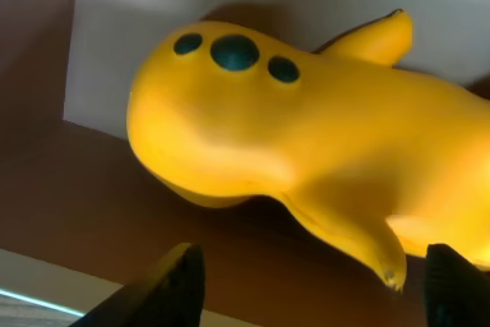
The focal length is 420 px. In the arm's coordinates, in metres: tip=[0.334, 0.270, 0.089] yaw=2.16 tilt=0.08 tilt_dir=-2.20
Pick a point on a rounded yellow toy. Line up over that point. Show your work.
Rounded yellow toy: at (393, 157)
Going straight down, the gripper lands at: (309, 199)
Offset right in the picture: about 0.025 m
Offset up in the picture: about 0.011 m
Picture right, in the arm's axes = (cos(yaw), sin(yaw)) = (cos(2.16), sin(2.16)) = (-0.556, 0.831)
Picture up, in the arm's axes = (-sin(yaw), cos(yaw)) = (-0.831, -0.556)
Move = offset right * picture right + offset up * picture up = 0.025 * (-0.556, 0.831) + 0.011 * (-0.831, -0.556) = (-0.023, 0.015) m
New position = tip + move = (0.334, 0.270) + (-0.023, 0.015) = (0.311, 0.285) m
Distance to move = sqrt((-0.023)^2 + 0.015^2) = 0.027 m
Lined up already (within 0.02 m)? 0.027 >= 0.02, so no
